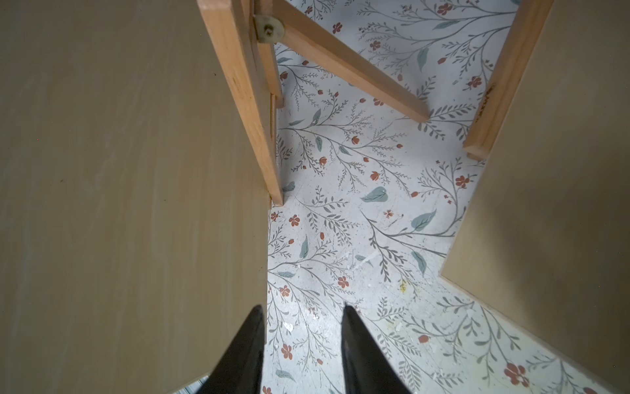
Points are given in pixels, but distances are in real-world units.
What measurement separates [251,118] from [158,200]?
0.258 ft

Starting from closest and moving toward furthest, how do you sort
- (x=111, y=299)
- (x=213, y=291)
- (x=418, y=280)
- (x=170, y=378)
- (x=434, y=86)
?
(x=111, y=299) < (x=170, y=378) < (x=213, y=291) < (x=418, y=280) < (x=434, y=86)

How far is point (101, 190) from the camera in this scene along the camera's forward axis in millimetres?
118

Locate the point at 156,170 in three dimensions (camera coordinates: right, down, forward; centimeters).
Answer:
(-9.7, -1.4, 14.4)

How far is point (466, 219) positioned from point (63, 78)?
28.4 cm

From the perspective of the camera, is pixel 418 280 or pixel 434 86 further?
pixel 434 86

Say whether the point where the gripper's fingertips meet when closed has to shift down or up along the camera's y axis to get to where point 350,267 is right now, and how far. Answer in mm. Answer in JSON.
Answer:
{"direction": "down", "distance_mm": 41}

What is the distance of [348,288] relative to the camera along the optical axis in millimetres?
291

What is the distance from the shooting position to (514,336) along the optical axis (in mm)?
220

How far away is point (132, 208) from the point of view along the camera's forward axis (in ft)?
0.429

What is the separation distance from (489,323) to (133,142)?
0.346 m

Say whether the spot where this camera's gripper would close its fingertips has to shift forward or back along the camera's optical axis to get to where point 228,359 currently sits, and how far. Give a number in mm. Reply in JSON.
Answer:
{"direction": "back", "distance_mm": 29}

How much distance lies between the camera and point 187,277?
0.527 ft

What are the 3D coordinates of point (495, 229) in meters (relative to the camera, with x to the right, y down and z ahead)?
(0.145, 0.026, 0.168)

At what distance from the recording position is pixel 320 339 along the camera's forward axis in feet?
0.969

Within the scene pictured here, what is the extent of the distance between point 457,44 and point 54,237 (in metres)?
0.412

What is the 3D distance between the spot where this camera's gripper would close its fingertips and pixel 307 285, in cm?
23.1

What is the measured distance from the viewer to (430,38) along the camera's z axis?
0.299m

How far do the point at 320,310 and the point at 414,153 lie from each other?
0.760 ft

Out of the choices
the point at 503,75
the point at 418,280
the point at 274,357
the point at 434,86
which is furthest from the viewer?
the point at 274,357

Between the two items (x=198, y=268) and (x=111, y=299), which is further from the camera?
(x=198, y=268)

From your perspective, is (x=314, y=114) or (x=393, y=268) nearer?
(x=393, y=268)

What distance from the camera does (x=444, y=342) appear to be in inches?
9.52

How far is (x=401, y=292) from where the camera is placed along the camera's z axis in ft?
0.872

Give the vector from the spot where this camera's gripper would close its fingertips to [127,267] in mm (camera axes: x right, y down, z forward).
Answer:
(-104, -11, 33)

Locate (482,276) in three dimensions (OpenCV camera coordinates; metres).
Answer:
(0.132, 0.058, 0.164)

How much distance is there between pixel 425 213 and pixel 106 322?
11.71 inches
